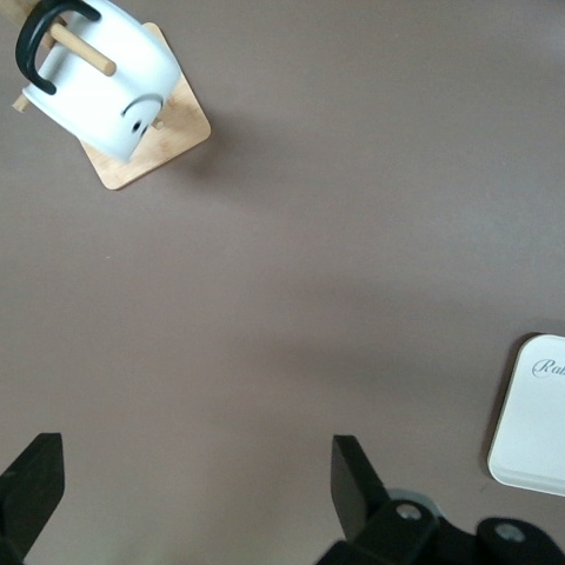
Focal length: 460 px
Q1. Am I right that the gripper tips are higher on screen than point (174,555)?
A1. Yes.

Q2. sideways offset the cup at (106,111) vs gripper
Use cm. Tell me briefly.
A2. That's 7.6 centimeters to the left.

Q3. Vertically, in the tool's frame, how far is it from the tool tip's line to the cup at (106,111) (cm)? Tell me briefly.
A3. I'd say 17.4 centimeters up.

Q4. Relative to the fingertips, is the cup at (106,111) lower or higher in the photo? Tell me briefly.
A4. The cup at (106,111) is higher in the photo.

